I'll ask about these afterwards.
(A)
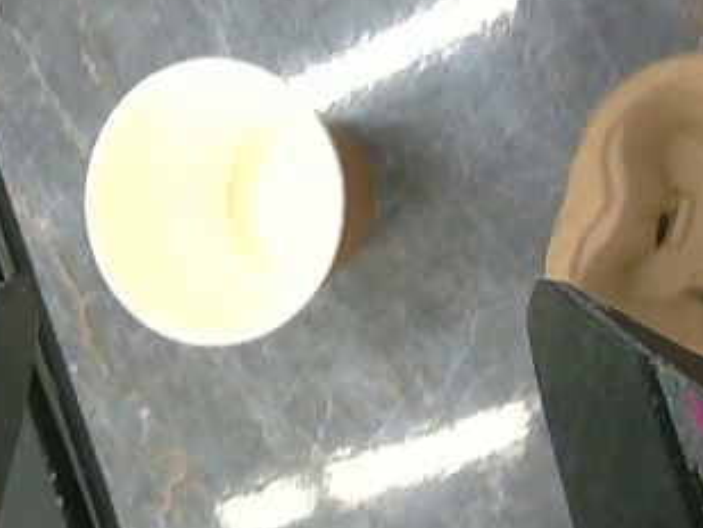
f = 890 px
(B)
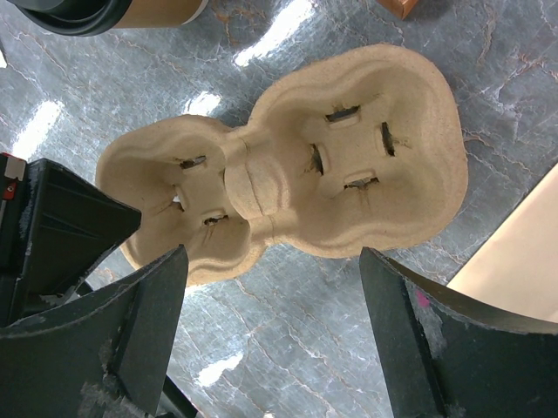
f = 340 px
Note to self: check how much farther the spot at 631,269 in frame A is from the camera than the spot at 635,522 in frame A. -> 19.4 cm behind.
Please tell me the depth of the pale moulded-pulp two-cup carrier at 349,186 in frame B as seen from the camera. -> About 22.7 cm from the camera.
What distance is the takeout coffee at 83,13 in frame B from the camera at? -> 15.2 cm from the camera.
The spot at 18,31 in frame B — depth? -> I'd estimate 28.0 cm.
